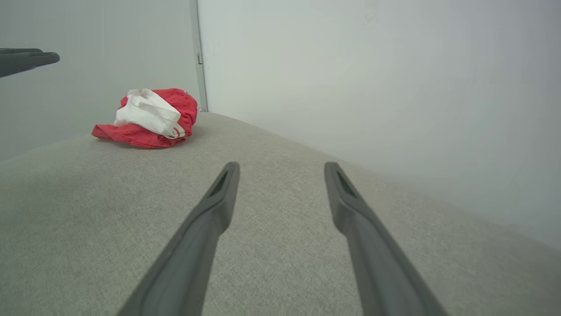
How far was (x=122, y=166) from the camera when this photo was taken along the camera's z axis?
0.316m

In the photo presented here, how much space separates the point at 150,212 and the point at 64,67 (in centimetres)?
65.5

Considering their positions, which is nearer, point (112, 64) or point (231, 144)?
point (231, 144)

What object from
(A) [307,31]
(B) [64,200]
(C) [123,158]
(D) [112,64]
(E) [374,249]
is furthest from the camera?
(D) [112,64]

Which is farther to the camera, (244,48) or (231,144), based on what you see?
(244,48)

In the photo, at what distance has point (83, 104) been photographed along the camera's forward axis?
2.092 feet

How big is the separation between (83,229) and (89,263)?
1.92 inches

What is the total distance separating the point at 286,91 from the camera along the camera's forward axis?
2.159 feet

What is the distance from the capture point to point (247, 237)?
215mm

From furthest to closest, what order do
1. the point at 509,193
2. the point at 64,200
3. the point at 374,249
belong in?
the point at 509,193 > the point at 64,200 > the point at 374,249

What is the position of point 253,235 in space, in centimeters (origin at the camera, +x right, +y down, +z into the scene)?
(-2.6, 8.2, 21.8)

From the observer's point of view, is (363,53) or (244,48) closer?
(363,53)

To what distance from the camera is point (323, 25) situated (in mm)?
523

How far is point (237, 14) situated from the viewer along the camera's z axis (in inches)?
26.94

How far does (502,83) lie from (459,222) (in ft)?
0.910

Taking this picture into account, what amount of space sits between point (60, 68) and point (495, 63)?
1.022m

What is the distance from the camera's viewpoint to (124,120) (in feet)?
1.213

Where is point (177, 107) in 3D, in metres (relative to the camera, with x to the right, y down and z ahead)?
(-0.188, -0.087, 0.391)

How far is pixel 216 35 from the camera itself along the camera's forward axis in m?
0.780

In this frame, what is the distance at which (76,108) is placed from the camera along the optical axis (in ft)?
2.060

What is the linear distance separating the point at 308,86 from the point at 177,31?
0.546m

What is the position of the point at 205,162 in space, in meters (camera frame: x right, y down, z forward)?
(-0.117, 0.012, 0.335)

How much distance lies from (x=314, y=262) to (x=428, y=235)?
0.143 metres
